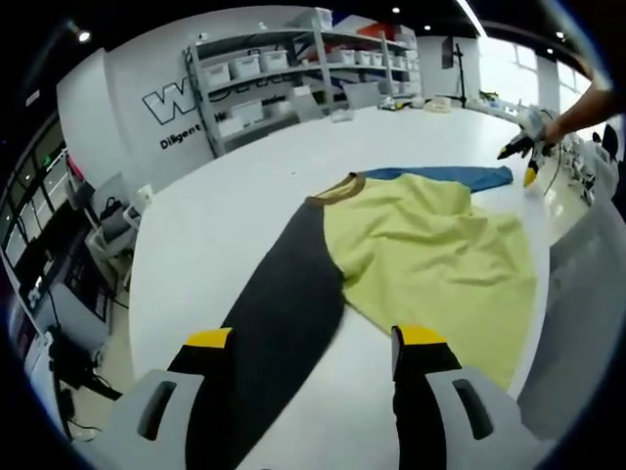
Please report the distance between the lens and pixel (x=361, y=67).
[A] 47.2 inches
[B] 89.8 inches
[C] 24.8 inches
=> B
Which lies at a shorter distance from the camera: pixel (x=415, y=79) or pixel (x=225, y=290)?
[A] pixel (x=225, y=290)
[B] pixel (x=415, y=79)
=> A
camera to pixel (x=308, y=206) distance pls
[A] 80.8 inches
[B] 26.0 inches
[C] 45.8 inches
[D] 14.7 inches
=> D
how far is it pixel (x=198, y=89) to pixel (x=155, y=292)
[A] 100.6 inches
[B] 214.3 inches
=> A
What's the range from the camera to pixel (x=198, y=89)?
[A] 67.0 inches
[B] 31.4 inches
[C] 143.0 inches
[D] 305.1 inches
=> A
how far apart pixel (x=225, y=290) and pixel (x=371, y=250)
[A] 1.0 inches
[B] 4.1 inches
[C] 8.2 inches
[D] 2.0 inches
=> C
At what distance from the camera does pixel (x=371, y=250) appear?
[A] 10.4 inches
[B] 6.8 inches
=> A
